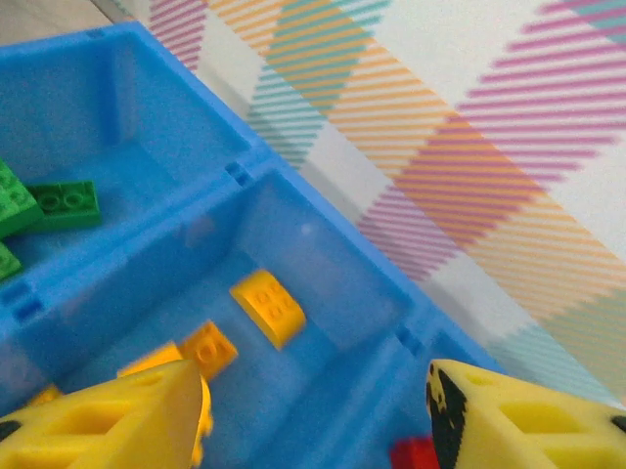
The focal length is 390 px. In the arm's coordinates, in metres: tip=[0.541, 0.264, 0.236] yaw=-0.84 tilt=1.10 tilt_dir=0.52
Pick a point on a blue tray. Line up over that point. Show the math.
Blue tray: at (202, 207)
Going straight down, the gripper lands at: (224, 434)
Error right in the picture: about -0.028 m
Error up in the picture: about 0.120 m
Picture right, in the arm's axes = (cos(yaw), sin(yaw)) = (cos(-0.84), sin(-0.84)) = (0.667, -0.745)
Picture up, in the arm's axes = (-sin(yaw), cos(yaw)) = (0.745, 0.667)
Move = error right * picture right + error up * picture up = -0.028 * (0.667, -0.745) + 0.120 * (0.745, 0.667) = (0.071, 0.101) m
Goal = tip + move = (0.541, 0.264) + (0.071, 0.101) = (0.612, 0.365) m
Distance to move = sqrt(0.071^2 + 0.101^2) = 0.123 m
Lined up already (within 0.02 m)? 0.123 >= 0.02, so no
